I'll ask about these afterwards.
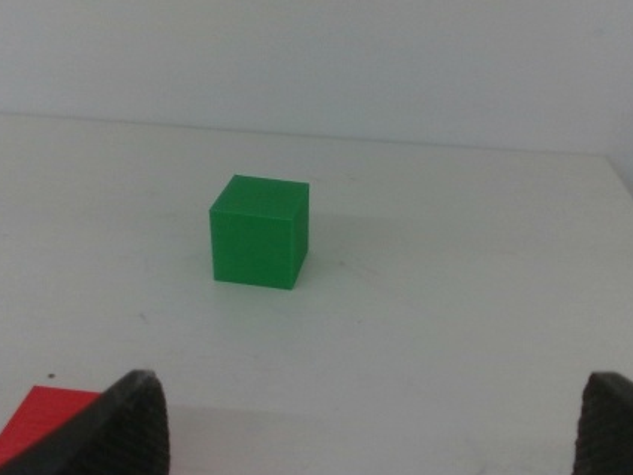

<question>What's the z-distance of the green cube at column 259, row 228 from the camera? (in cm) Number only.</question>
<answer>39.7</answer>
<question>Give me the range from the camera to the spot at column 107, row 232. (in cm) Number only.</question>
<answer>45.8</answer>
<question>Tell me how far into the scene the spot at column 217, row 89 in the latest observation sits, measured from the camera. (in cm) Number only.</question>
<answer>62.8</answer>
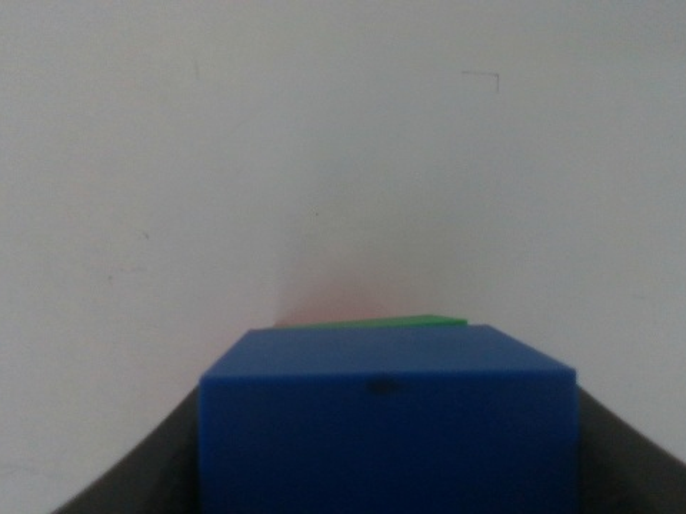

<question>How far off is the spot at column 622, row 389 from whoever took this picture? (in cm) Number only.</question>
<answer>24.9</answer>
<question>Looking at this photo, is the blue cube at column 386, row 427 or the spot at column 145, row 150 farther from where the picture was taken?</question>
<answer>spot at column 145, row 150</answer>
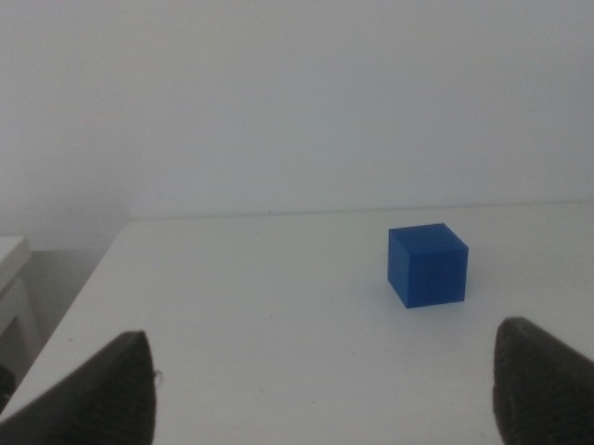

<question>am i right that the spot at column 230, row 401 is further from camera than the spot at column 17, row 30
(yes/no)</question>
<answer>no</answer>
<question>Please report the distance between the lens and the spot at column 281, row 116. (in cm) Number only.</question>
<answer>60.3</answer>
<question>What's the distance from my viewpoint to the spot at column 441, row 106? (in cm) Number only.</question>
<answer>59.8</answer>
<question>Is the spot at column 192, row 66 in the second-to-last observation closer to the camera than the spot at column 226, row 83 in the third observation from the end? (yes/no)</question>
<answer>yes</answer>
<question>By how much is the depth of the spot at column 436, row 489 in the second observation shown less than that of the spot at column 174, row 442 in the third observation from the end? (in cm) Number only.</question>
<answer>21.2</answer>
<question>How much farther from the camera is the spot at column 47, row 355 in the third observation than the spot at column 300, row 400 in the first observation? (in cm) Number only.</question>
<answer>9.7</answer>
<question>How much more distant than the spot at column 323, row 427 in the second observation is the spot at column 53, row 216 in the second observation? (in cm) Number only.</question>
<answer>14.5</answer>
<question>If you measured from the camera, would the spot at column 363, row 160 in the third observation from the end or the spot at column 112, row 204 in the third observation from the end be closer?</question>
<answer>spot at column 112, row 204 in the third observation from the end</answer>
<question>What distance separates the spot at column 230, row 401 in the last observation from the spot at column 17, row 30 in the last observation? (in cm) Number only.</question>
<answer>43.2</answer>
